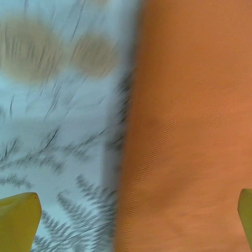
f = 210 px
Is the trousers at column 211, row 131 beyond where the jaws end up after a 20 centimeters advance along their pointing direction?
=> no
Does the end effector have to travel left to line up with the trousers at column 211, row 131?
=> no
